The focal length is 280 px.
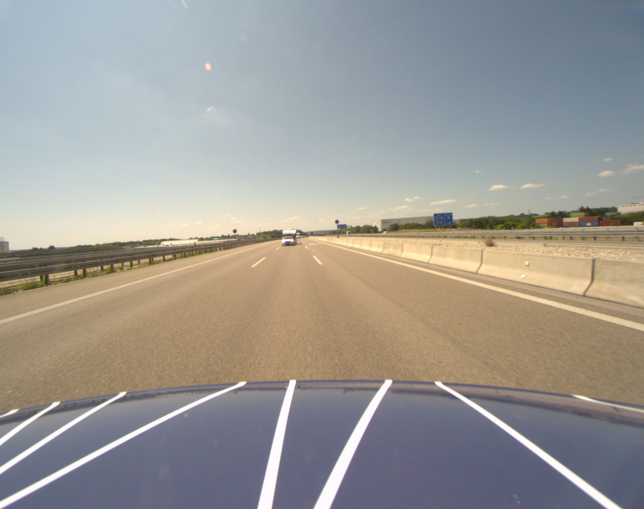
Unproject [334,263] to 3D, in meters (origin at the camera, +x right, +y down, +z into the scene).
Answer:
(0.53, 0.47, 15.70)

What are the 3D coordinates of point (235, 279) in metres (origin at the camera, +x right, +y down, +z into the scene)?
(-3.42, 0.97, 10.77)

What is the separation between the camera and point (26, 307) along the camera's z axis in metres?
6.92

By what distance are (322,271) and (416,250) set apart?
18.0ft

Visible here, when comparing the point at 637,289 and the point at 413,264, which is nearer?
the point at 637,289

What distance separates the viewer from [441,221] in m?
79.0

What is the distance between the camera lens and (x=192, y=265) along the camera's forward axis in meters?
16.8

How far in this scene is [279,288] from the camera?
8864mm

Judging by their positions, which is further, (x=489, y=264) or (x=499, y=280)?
(x=489, y=264)

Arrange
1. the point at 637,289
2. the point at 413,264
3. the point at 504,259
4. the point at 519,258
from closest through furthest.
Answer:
1. the point at 637,289
2. the point at 519,258
3. the point at 504,259
4. the point at 413,264

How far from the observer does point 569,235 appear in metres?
28.0

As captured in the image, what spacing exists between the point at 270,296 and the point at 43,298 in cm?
733

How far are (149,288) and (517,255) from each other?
40.0 ft

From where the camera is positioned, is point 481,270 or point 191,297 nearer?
point 191,297

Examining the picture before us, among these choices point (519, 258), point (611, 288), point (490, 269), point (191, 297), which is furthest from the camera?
point (490, 269)

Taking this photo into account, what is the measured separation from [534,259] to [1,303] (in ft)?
49.2

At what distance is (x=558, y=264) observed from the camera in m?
7.27

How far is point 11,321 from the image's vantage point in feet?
18.5

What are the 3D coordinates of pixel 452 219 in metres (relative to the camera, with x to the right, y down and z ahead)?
(34.03, -9.39, 79.22)

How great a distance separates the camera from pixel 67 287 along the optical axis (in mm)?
9881

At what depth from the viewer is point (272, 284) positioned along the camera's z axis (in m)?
9.49

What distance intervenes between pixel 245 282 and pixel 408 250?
967cm

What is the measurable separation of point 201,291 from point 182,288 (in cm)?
111
